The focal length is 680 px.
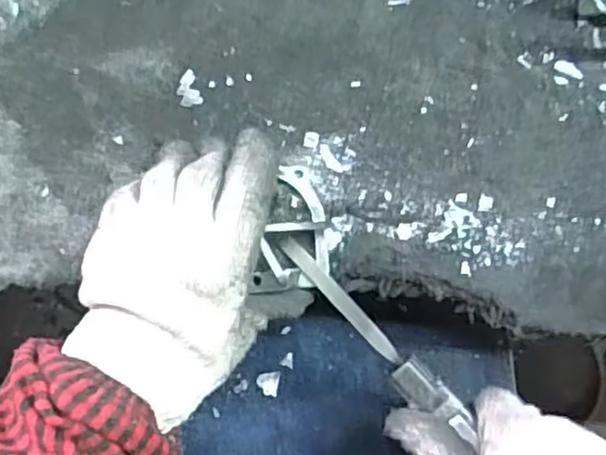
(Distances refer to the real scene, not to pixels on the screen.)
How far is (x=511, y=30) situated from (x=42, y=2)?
0.283 meters

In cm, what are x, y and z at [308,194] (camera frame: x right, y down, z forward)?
(0.3, -1.9, 41.0)

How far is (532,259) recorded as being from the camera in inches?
15.86

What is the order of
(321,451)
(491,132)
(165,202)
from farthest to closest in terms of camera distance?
(321,451)
(491,132)
(165,202)

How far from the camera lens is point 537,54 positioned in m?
0.410

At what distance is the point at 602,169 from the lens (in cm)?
40.4

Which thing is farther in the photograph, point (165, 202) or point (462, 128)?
point (462, 128)

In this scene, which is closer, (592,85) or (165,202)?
(165,202)

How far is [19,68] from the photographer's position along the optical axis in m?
0.415

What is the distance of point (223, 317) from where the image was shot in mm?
348

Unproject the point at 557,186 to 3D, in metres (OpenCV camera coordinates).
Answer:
(0.148, -0.023, 0.405)

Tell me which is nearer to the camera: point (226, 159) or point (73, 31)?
point (226, 159)

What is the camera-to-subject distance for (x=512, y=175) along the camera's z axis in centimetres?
40.7

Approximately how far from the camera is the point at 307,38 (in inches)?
16.31

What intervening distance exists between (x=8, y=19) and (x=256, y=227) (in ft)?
0.688

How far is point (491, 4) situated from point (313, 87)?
0.375 feet

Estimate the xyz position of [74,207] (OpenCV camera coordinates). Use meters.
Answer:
(-0.142, -0.012, 0.415)

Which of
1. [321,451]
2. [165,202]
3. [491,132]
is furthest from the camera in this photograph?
[321,451]

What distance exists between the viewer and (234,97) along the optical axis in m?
0.415

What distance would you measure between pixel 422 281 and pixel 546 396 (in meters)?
0.821

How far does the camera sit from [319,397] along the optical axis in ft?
1.510

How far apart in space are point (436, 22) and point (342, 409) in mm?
254

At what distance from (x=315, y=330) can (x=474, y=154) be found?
0.159 m
